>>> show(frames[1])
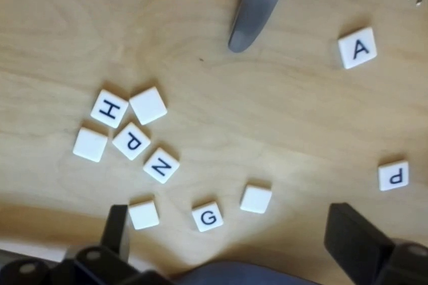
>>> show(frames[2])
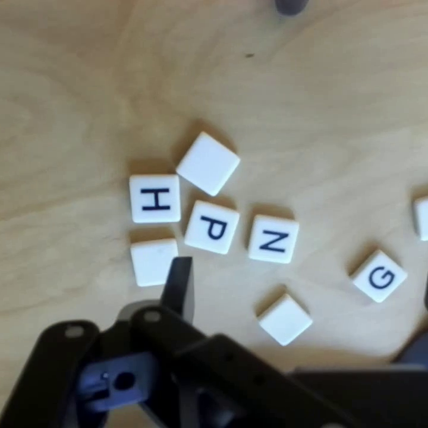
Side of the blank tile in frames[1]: left.
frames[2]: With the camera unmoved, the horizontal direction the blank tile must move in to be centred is left.
